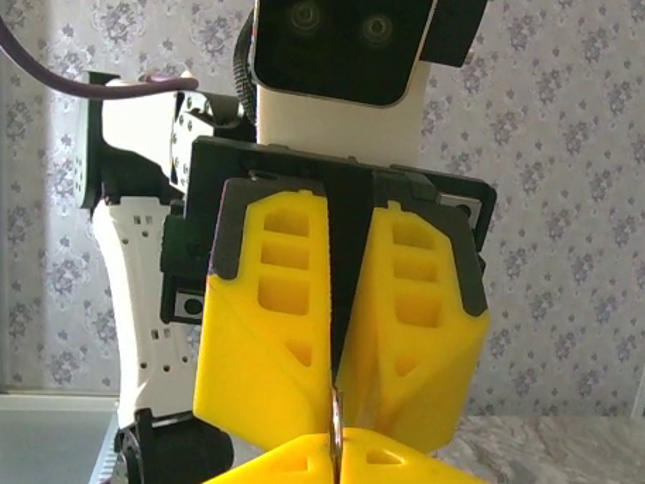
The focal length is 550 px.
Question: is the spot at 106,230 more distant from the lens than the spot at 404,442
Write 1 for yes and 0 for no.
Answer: 1

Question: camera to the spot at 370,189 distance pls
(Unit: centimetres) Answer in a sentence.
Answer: From the viewpoint of this photo, the spot at 370,189 is 15.8 cm away.

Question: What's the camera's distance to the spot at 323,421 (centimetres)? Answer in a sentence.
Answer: The spot at 323,421 has a depth from the camera of 9.7 cm.

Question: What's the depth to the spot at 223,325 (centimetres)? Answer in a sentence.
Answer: The estimated depth of the spot at 223,325 from the camera is 10.8 cm.

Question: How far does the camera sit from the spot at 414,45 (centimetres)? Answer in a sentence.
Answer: The spot at 414,45 sits 14.3 cm from the camera.

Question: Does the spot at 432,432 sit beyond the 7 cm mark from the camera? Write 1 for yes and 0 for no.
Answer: 1

